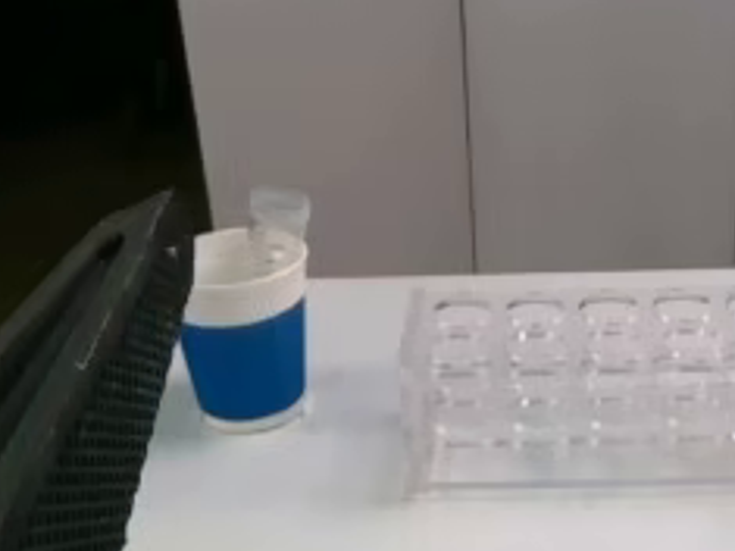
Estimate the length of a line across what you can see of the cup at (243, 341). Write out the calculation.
True span ~ 10.7 cm
Endpoints: (243, 230), (243, 430)
Span in the image = 430 - 230 = 200 px
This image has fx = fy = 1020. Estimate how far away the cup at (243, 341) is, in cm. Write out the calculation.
Depth = focal length * true span / span in the image = 1020 * 10.7 / 200 = 54.6 cm
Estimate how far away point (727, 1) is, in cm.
137.9
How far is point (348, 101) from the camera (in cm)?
135.4
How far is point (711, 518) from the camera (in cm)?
46.1
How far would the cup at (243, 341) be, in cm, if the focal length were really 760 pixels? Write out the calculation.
Depth = focal length * true span / span in the image = 760 * 10.7 / 200 = 40.7 cm
